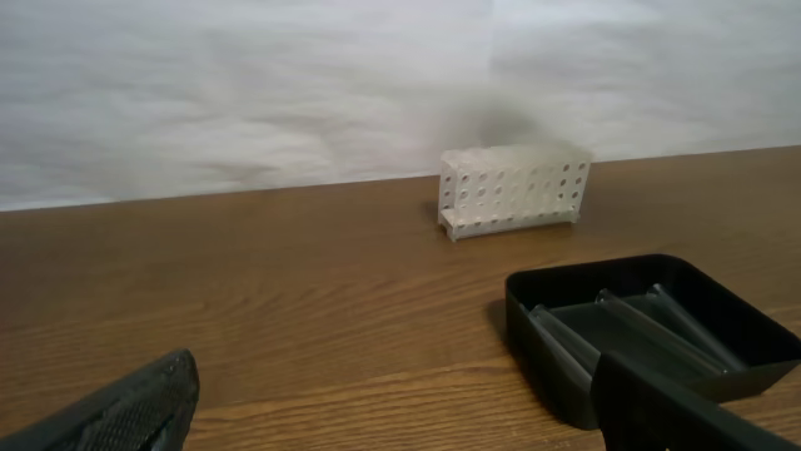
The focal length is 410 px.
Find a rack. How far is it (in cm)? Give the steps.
Location: (513, 188)
Edge pixels: (438, 197), (586, 182)
Size in pixels = sqrt((586 - 438)^2 + (197 - 182)^2) = 149 px
Real size ≈ 18.6 cm
Depth = focal length * real size / size in pixels = 410 * 18.6 / 149 = 51.2 cm
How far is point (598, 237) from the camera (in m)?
0.495
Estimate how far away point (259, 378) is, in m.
0.312
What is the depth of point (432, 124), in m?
0.622
